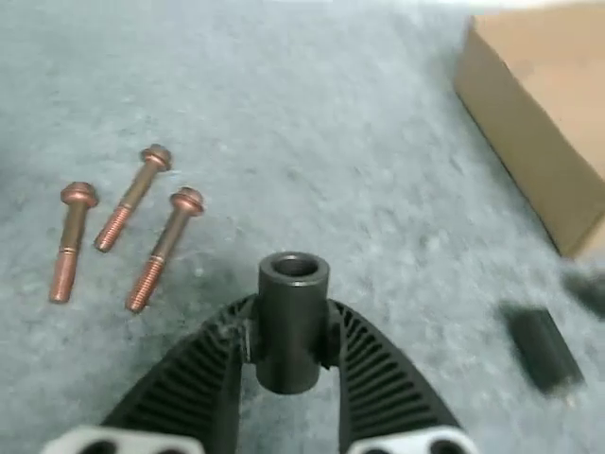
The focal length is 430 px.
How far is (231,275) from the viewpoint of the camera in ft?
0.76

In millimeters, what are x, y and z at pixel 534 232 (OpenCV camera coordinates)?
(121, 3, 235)

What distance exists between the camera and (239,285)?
228 millimetres

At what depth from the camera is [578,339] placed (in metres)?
0.20

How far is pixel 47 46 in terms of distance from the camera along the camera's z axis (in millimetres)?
378

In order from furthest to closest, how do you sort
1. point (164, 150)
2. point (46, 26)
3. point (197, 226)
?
1. point (46, 26)
2. point (164, 150)
3. point (197, 226)

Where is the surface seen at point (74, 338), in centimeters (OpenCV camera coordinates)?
(-12.1, 5.6, 21.6)

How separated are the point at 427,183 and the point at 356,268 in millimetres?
74

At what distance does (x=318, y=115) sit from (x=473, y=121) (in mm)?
106

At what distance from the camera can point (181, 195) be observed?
9.83 inches

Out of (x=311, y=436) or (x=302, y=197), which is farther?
(x=302, y=197)

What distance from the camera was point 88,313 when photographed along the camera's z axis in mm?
224

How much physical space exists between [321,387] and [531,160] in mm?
164

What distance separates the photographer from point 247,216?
0.26 metres

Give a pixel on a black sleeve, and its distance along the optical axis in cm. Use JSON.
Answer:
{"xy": [293, 317], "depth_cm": 11.3}

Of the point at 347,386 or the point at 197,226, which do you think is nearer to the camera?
the point at 347,386

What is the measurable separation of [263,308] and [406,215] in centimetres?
15.0

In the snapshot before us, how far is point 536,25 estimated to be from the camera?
28.0cm
